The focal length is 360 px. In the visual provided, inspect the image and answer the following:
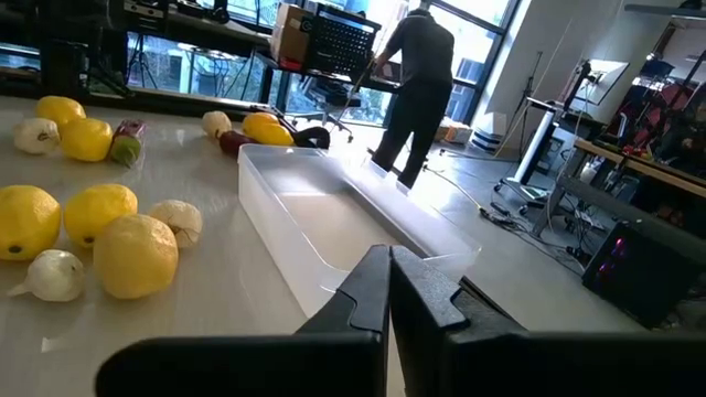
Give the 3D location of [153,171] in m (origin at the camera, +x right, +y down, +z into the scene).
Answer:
(-0.263, -0.036, 0.453)

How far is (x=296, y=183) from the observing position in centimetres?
49.0

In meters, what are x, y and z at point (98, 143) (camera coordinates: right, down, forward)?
(-0.311, -0.066, 0.421)

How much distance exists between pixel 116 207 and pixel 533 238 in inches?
124.61

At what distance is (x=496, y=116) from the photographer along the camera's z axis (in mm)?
5457

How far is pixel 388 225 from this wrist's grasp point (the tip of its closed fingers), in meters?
0.367

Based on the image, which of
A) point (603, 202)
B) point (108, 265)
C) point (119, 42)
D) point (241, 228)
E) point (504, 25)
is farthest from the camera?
point (504, 25)

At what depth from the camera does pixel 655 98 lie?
2.964 metres

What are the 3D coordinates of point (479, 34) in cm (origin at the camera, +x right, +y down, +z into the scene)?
(170.0, -234.2, 505.3)

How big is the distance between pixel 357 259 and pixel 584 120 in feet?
10.613

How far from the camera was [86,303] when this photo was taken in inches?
9.98

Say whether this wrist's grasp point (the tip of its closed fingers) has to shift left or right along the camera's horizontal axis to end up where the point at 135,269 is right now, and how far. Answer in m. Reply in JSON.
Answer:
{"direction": "left", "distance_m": 0.168}

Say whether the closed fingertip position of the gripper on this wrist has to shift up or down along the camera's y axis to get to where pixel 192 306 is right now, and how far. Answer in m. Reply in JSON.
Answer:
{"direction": "down", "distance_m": 0.066}

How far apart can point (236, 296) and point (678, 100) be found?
3929 mm

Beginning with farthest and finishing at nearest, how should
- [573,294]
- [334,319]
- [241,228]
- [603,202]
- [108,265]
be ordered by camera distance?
1. [603,202]
2. [573,294]
3. [241,228]
4. [108,265]
5. [334,319]

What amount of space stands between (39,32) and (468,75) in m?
5.473

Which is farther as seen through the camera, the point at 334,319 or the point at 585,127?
the point at 585,127

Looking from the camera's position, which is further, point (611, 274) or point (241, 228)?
point (611, 274)

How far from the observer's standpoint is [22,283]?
0.253 m

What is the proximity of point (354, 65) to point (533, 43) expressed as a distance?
3.843 meters

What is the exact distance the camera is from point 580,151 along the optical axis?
288.5 cm

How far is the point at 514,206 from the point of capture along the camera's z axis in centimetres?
359.6

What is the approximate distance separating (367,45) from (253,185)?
2.394 metres

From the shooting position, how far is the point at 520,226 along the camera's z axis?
122.28 inches

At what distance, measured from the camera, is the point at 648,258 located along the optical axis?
223.3 centimetres

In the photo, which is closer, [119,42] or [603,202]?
[119,42]

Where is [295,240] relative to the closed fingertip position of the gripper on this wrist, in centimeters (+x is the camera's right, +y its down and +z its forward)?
(-6.5, 1.7, 19.5)
